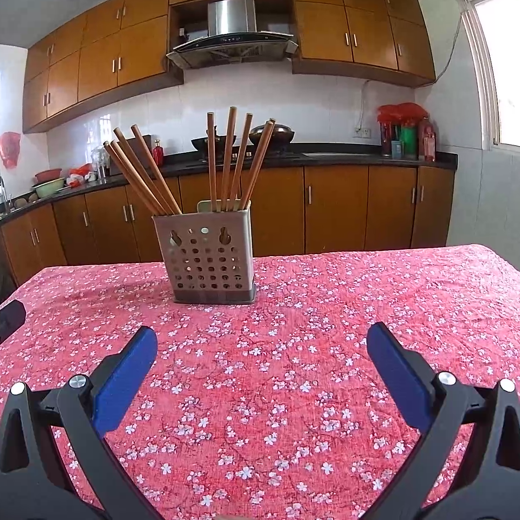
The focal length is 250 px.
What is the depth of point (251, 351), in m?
0.272
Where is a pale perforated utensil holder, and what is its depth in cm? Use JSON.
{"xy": [205, 247], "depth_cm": 32.9}
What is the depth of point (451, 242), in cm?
150.5
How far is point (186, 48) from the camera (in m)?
1.167
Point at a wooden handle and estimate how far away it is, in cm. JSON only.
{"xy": [166, 194], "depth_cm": 30.0}
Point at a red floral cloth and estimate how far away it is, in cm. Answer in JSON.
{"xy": [262, 410], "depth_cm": 20.0}
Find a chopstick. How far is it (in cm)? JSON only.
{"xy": [262, 149], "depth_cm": 25.3}
